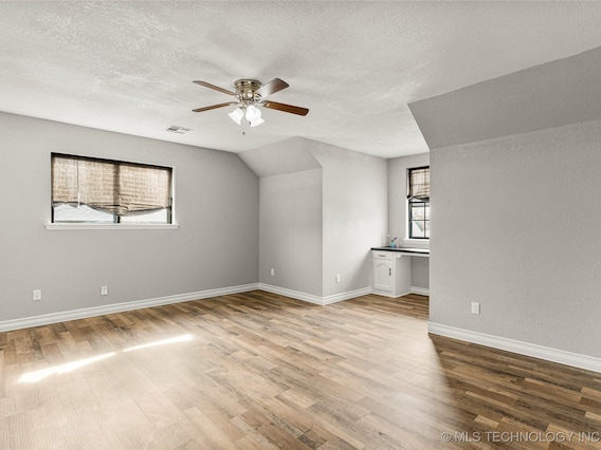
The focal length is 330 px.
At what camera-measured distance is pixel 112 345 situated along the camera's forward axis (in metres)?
3.52

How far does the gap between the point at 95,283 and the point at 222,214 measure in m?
2.25

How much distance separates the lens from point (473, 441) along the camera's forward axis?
1.99m

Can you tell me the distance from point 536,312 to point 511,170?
4.69ft

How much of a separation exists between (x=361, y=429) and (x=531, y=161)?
2.97 meters

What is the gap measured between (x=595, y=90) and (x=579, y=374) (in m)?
2.39

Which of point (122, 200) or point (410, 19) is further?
point (122, 200)

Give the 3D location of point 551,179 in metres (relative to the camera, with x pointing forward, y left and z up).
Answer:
(3.23, -2.41, 0.44)

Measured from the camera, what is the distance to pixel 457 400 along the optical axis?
2443 millimetres

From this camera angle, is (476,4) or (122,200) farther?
(122,200)

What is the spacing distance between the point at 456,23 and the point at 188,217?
4.62m

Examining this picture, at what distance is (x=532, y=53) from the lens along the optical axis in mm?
2467

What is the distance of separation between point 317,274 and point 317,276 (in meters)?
0.03

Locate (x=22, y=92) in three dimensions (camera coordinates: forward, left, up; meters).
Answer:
(3.28, 2.76, 1.32)

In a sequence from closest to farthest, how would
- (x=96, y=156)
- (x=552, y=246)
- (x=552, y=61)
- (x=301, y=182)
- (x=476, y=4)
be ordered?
(x=476, y=4) < (x=552, y=61) < (x=552, y=246) < (x=96, y=156) < (x=301, y=182)

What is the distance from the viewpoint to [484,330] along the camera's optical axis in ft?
11.9

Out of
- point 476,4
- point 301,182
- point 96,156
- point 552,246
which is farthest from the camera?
point 301,182

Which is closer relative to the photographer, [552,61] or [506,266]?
[552,61]

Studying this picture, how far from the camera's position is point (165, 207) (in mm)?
5406

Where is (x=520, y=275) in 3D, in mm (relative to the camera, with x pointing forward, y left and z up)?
(3396, -2210, -506)

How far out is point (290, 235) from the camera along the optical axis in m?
5.92

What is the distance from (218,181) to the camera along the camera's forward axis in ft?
19.5

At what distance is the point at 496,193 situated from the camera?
356cm
